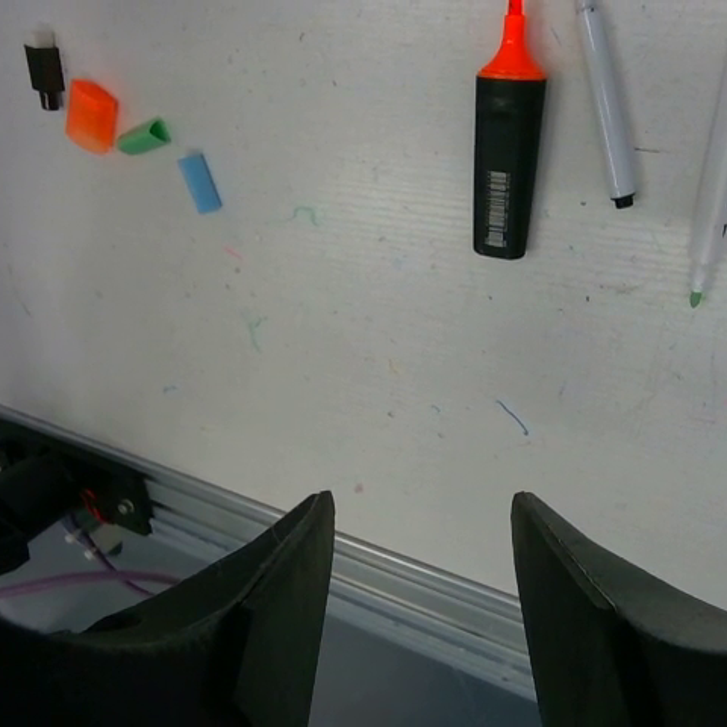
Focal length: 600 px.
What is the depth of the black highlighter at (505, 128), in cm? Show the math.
Real size ≈ 2.6 cm
Opposite edges: (474, 127), (539, 131)
Size in the image = sqrt((539 - 474)^2 + (131 - 127)^2) = 65 px
Depth = focal length * real size / size in the image = 600 * 2.6 / 65 = 24.0 cm
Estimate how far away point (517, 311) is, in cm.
28.4
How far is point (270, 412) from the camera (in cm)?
39.6
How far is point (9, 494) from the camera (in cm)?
48.5
